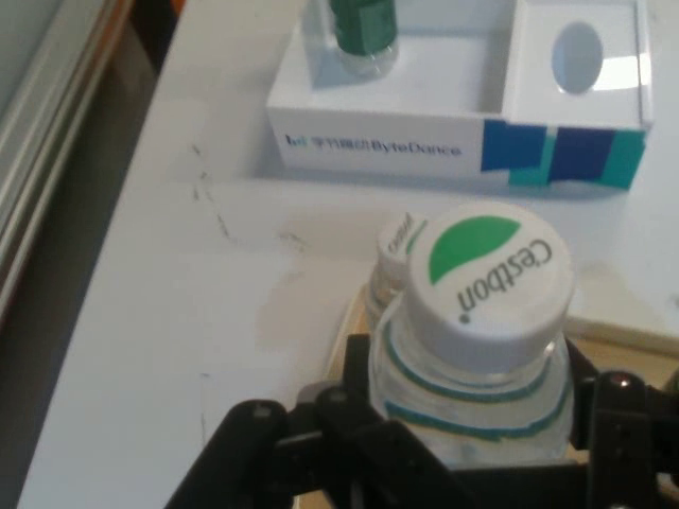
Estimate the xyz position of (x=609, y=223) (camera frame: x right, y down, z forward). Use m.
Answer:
(0.219, -0.025, 0.527)

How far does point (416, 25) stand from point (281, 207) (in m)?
0.265

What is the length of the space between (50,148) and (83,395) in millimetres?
369

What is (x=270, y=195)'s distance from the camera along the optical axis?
594mm

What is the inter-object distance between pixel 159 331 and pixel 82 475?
0.395ft

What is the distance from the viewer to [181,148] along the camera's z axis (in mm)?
645

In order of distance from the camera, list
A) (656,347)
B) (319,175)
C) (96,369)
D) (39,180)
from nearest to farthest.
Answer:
(656,347), (96,369), (319,175), (39,180)

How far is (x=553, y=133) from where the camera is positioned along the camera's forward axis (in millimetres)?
502

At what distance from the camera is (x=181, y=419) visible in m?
0.483

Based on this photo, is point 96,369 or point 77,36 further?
point 77,36

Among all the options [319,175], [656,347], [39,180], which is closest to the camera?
[656,347]

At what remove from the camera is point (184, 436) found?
475mm

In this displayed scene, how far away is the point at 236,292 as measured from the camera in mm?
540

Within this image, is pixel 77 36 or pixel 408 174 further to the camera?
pixel 77 36

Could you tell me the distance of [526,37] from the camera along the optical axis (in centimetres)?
55.5

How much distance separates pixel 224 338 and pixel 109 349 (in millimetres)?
95

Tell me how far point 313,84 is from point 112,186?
52.0 centimetres

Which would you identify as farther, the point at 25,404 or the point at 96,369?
the point at 25,404

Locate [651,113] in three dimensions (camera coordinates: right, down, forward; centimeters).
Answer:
(23.3, -10.5, 48.5)

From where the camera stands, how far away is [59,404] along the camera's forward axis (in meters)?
0.505

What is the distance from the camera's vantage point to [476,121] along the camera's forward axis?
508mm

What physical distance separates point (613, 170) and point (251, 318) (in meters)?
0.317

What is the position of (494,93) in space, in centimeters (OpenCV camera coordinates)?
(14.9, -15.5, 62.3)
